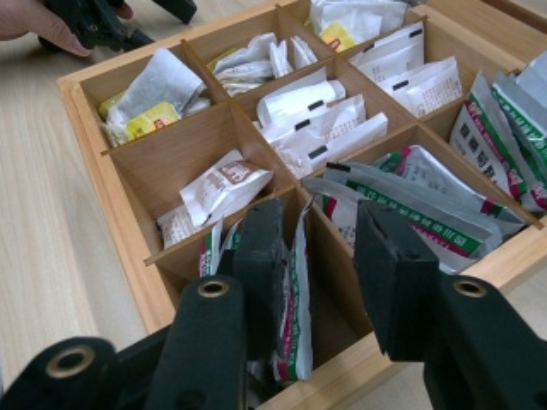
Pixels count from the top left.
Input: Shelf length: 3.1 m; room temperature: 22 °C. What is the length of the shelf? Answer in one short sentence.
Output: The shelf is 3.1 m long.
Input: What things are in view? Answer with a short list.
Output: Wooden divided box, sachets and packets, black gripper, part of a hand, light wooden surface
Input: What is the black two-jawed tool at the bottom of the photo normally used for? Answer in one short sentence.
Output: It is used for gripping and picking up objects.
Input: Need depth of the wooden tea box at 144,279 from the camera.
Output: Approximately 5.7 inches
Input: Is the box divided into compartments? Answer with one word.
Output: Yes
